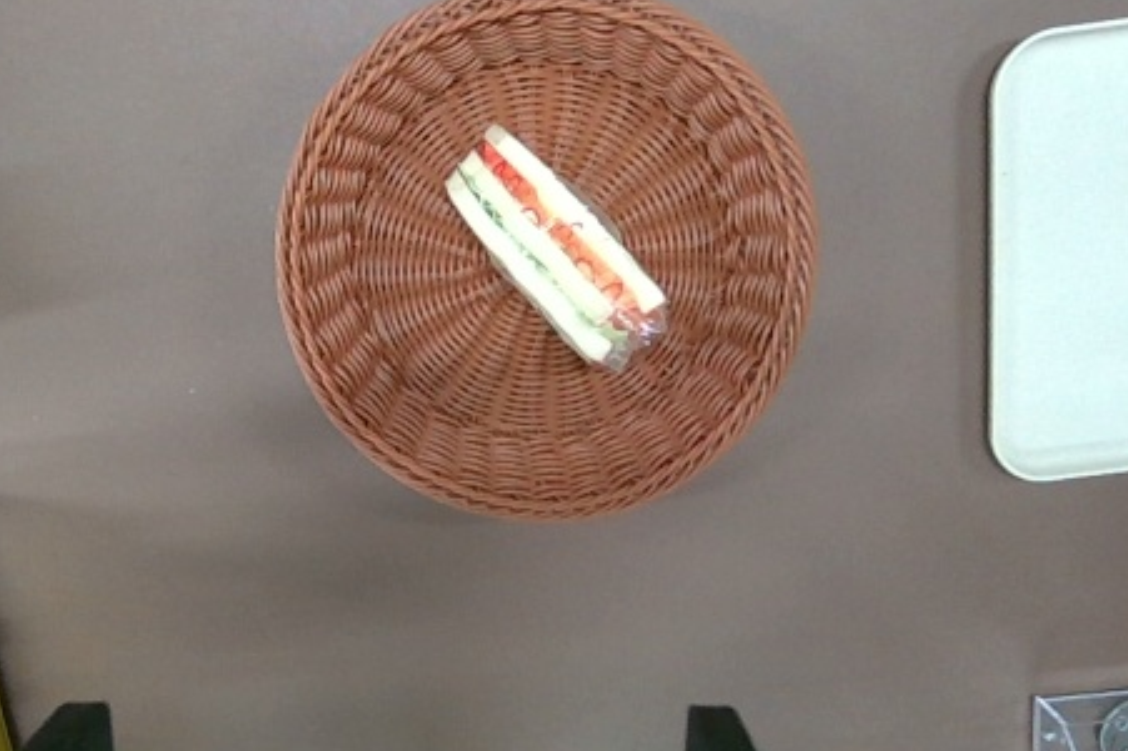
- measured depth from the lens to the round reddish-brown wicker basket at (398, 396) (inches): 22.8
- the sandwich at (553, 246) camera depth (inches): 19.0
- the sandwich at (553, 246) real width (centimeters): 5.3
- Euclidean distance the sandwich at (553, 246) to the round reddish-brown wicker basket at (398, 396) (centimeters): 14.8
